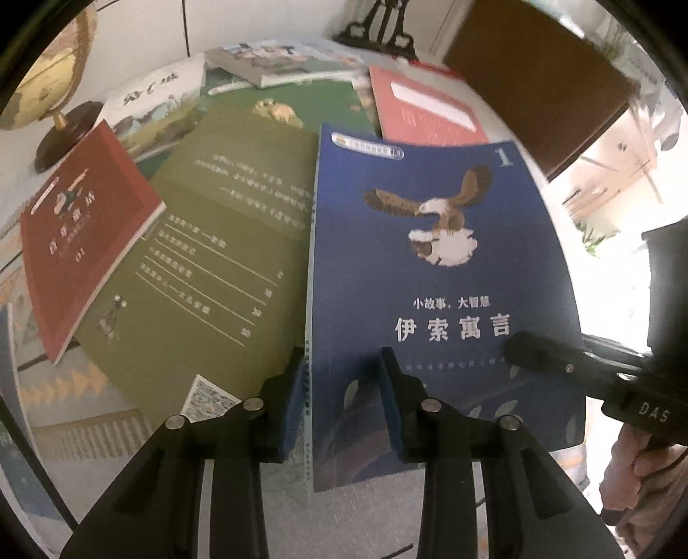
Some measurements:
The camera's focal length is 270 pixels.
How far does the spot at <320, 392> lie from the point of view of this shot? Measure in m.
0.114m
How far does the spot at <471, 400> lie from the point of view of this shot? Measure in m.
0.118m
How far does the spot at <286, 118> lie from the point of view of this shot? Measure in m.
0.185m
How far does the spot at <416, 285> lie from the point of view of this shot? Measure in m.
0.139m
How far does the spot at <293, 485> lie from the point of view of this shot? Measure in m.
0.128m
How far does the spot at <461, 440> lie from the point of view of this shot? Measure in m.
0.058m
